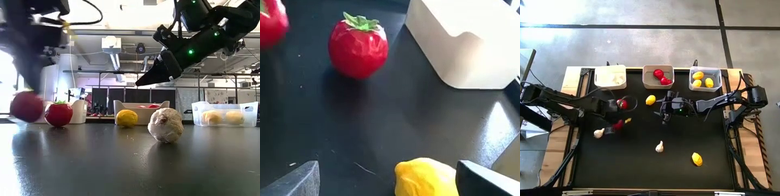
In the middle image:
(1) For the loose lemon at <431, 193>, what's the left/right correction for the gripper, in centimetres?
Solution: Right by 3.6 centimeters
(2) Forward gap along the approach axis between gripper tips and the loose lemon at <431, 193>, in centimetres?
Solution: 6.7 centimeters
